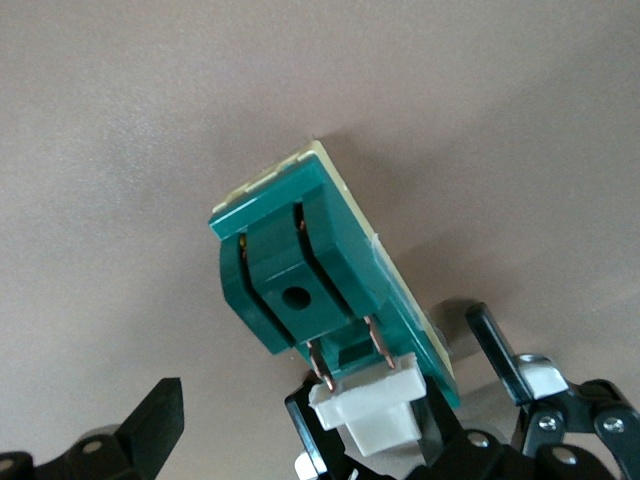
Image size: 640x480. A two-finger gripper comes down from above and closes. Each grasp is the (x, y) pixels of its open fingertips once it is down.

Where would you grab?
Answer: [[279, 380], [462, 273]]

